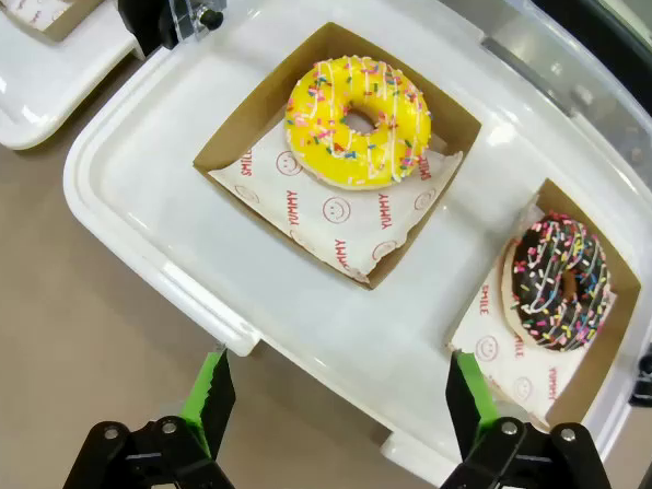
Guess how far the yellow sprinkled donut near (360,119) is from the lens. 25.6 centimeters
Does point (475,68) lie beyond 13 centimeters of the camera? Yes
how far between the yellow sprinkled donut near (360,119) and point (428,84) 5.3 centimeters
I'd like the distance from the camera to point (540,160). 28.6 centimeters
